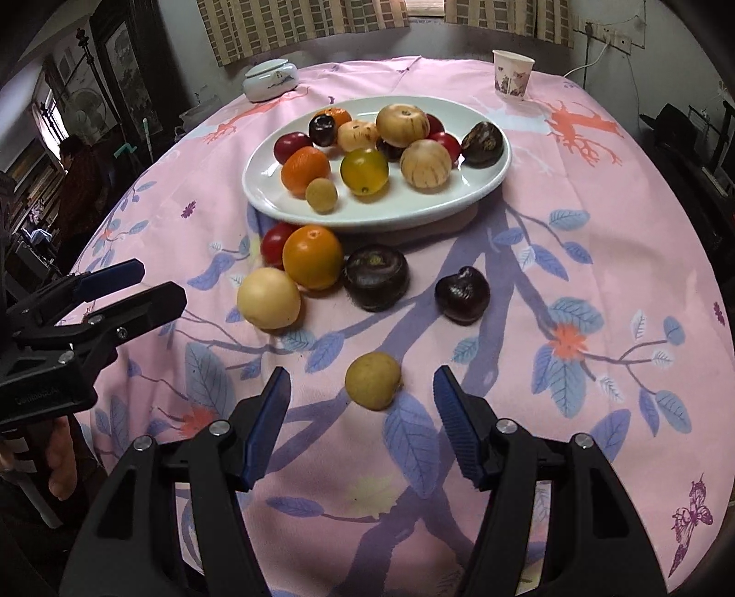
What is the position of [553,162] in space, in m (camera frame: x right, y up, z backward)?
(0.202, 0.147, -0.225)

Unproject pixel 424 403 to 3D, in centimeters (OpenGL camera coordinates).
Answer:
(3.2, -5.4, -13.9)

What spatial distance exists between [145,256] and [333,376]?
0.908 feet

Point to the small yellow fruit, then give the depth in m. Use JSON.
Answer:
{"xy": [373, 385], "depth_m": 0.128}

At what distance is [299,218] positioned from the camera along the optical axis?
17.8cm

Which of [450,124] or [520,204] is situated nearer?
[520,204]

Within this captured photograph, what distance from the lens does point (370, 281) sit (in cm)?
16.2

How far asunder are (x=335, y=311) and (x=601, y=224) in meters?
0.227

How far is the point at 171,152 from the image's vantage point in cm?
43.5

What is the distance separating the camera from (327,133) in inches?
9.41

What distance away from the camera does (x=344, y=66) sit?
539mm

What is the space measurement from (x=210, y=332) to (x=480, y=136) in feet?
0.891

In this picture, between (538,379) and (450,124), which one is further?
(450,124)

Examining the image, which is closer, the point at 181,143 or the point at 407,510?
the point at 407,510

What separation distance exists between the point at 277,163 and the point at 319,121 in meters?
0.066

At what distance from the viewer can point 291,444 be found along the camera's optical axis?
133 mm

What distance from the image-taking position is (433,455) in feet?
0.403

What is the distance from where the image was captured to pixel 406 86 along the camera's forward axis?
0.400m
